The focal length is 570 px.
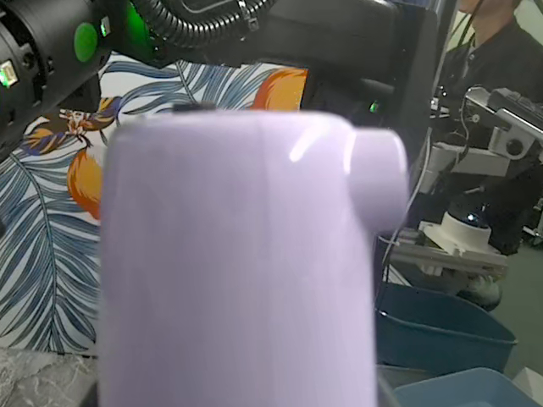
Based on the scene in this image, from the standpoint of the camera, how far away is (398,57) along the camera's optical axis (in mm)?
384

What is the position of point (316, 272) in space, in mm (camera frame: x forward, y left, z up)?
(75, -5, -7)

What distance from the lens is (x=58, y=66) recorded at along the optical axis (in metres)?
0.20

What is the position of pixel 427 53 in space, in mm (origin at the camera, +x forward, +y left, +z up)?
(414, -115, 106)

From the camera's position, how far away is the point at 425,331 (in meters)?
0.84

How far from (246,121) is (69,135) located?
0.64 meters

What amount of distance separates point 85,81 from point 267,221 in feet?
0.58

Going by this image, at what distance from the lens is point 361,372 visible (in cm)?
8.1

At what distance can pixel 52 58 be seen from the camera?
193 mm

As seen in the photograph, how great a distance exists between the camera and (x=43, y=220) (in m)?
0.69

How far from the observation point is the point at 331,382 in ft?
0.25

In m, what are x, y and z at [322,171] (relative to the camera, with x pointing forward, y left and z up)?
(0.075, -0.006, 0.005)

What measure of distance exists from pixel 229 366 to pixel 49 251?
69.1 cm

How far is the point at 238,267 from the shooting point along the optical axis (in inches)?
2.82

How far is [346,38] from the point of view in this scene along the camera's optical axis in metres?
0.33
